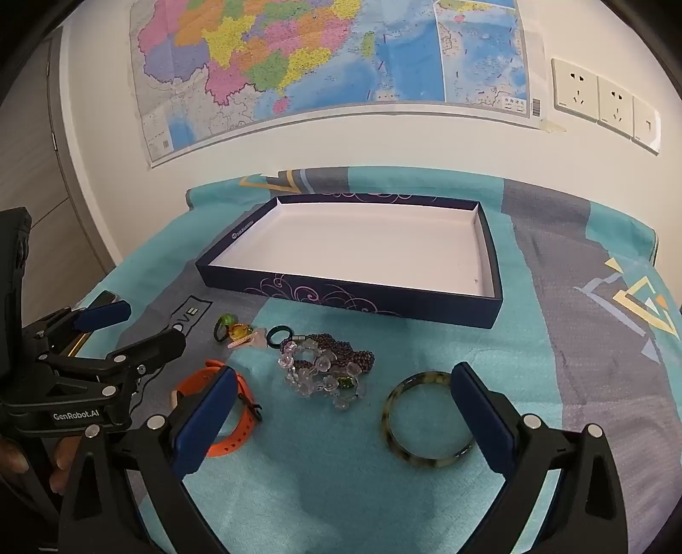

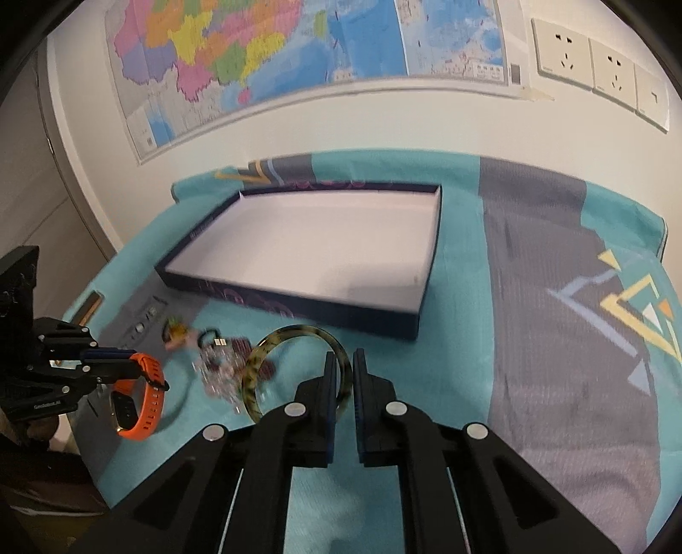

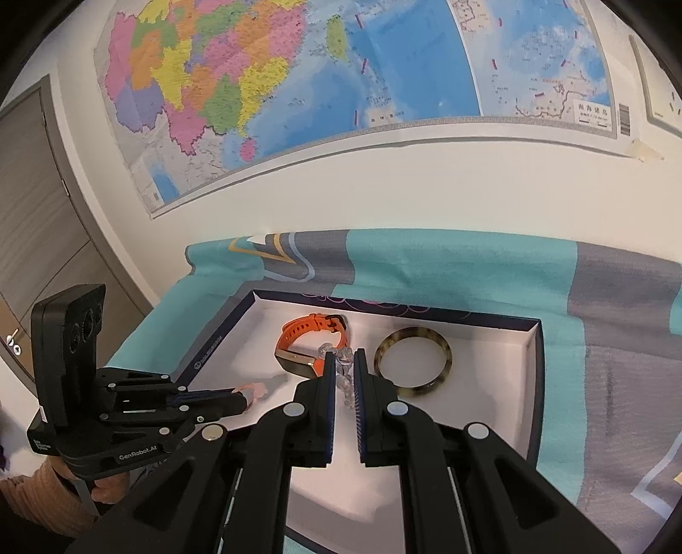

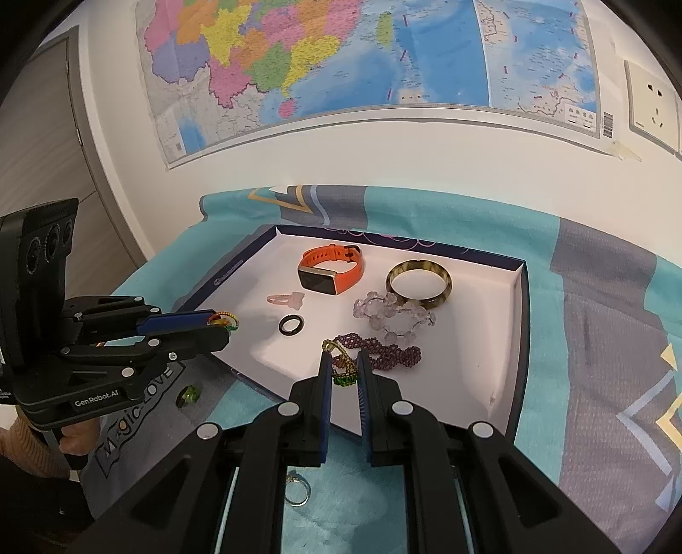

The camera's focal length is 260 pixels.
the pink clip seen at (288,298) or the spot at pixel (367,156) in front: the pink clip seen at (288,298)
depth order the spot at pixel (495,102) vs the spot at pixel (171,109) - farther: the spot at pixel (171,109)
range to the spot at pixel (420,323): 20.3 cm
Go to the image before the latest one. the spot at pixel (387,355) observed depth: 21.0 cm
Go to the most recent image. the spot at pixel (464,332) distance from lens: 19.0 cm
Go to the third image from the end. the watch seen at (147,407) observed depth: 12.4 cm
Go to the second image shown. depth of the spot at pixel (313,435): 7.0 cm
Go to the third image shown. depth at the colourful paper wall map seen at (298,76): 19.5 cm
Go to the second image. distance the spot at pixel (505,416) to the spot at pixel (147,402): 22.3 cm
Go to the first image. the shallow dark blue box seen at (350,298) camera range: 20.7 cm
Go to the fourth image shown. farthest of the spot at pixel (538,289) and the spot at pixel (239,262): the spot at pixel (239,262)
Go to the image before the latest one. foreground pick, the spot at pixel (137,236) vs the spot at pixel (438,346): the spot at pixel (438,346)
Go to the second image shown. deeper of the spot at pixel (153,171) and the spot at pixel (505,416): the spot at pixel (153,171)
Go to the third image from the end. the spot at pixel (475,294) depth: 18.5 cm
